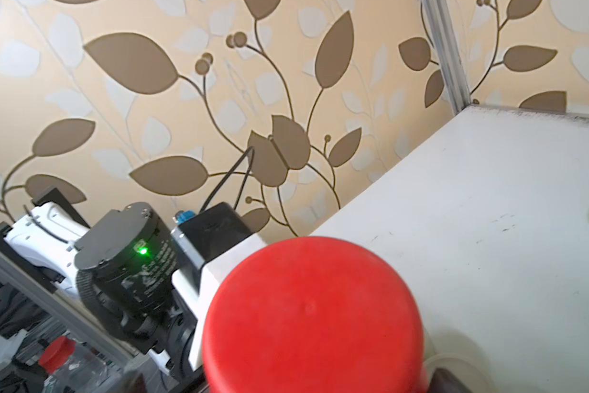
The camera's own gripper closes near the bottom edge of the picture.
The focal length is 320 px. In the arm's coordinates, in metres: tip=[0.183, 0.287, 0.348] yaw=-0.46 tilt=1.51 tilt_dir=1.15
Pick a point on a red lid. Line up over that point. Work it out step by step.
Red lid: pixel (310, 346)
Spot straight below the gripper: (283, 389)
Error right in the image ≈ 0.015 m
Error up in the image ≈ 0.001 m
Image right, in the arm's axes = (cos(yaw), sin(yaw)) = (cos(-0.46), sin(-0.46)) = (0.896, -0.444)
Image up, in the arm's axes = (-sin(yaw), cos(yaw)) = (0.444, 0.896)
Move = error right × image right + error up × image up = 0.015 × (0.896, -0.444) + 0.001 × (0.444, 0.896) = (0.014, -0.006) m
Target = tip + move = (0.183, 0.287) + (0.014, -0.006) = (0.197, 0.281) m
Length of the move = √(0.014² + (-0.006)²) = 0.015 m
Already lined up (within 0.02 m)? 0.015 < 0.02, so yes
